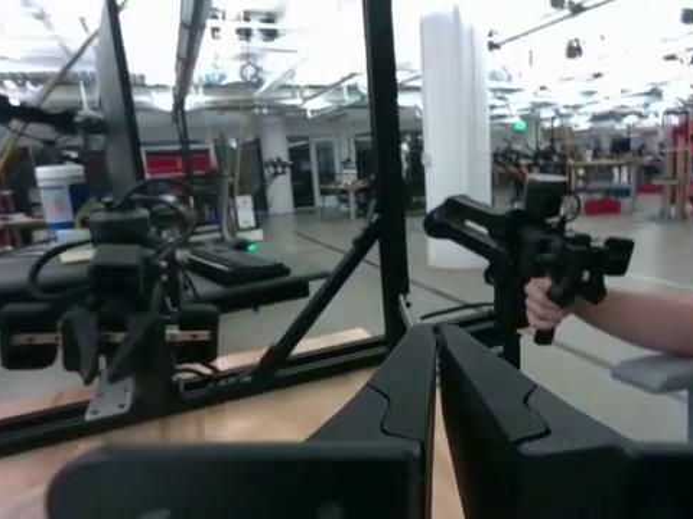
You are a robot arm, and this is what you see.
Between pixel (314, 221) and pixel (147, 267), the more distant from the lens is pixel (314, 221).
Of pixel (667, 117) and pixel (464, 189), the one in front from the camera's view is pixel (464, 189).
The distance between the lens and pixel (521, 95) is 5.01 m.
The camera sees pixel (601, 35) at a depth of 4.65 m.
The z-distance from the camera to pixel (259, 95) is 4.95 m.
